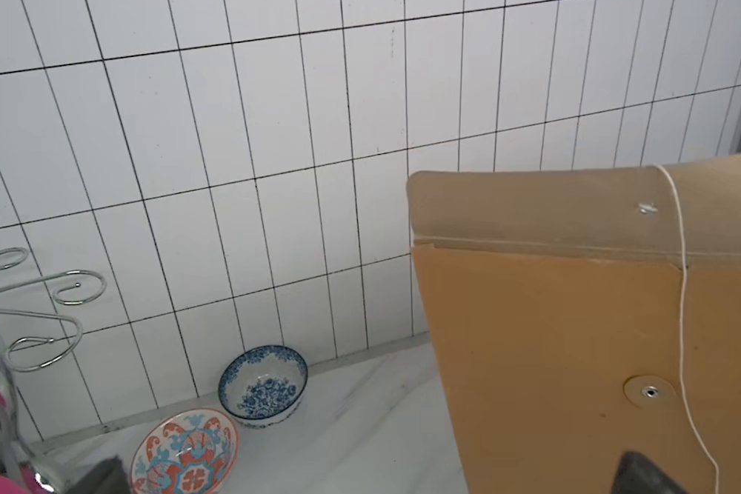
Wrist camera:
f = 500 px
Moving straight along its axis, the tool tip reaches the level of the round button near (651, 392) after 4.8 in.
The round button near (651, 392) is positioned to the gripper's right.
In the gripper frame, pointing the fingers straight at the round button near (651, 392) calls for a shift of 6.0 in right and 4.4 in down.
